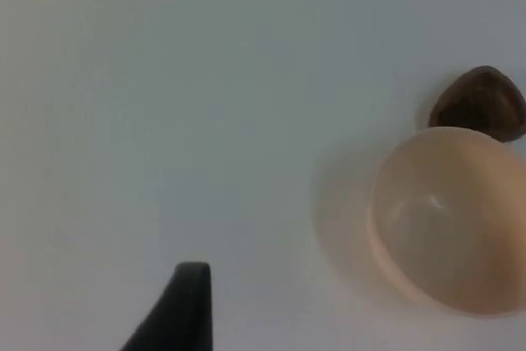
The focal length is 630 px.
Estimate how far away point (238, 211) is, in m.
0.514
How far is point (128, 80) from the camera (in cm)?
55.9
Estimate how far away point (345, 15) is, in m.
0.626
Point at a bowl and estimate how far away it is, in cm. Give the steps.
Pixel: (460, 215)
Edges: (460, 128), (460, 311)
Span in the image = 311 - 128 = 183 px
True span ~ 14.0 cm
Depth = focal length * true span / span in the image = 630 * 14.0 / 183 = 48.2 cm
